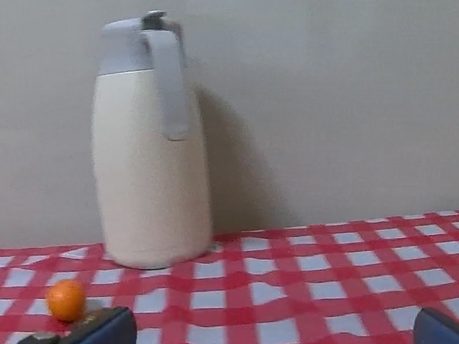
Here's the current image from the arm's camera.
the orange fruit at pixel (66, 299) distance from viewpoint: 33 cm
